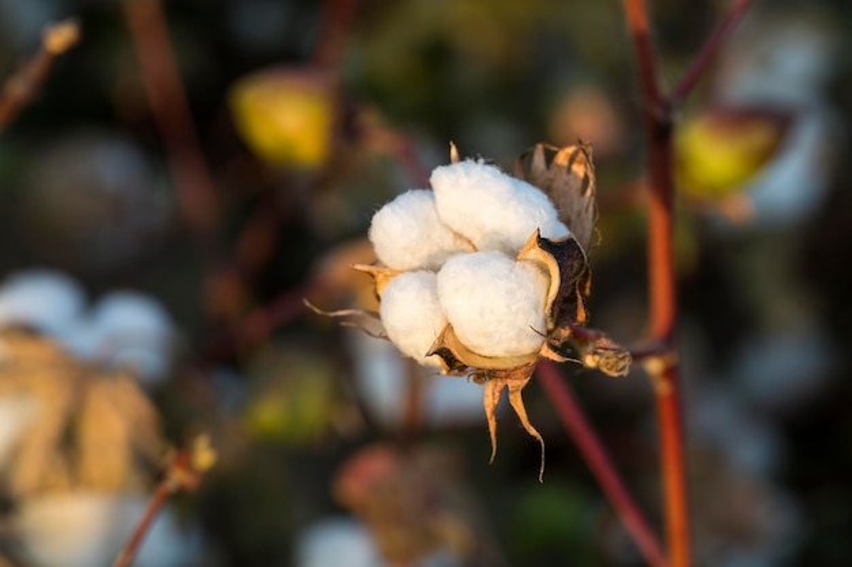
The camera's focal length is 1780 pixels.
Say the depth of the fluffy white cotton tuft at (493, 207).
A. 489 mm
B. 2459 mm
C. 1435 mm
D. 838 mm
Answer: A
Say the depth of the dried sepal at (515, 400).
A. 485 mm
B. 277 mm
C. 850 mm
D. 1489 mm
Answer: A
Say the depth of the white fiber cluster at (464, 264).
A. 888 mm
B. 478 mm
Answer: B
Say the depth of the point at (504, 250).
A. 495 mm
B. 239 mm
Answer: A
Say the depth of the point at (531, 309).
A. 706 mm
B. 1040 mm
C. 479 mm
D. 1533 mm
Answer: C
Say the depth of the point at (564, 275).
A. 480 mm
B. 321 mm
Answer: A
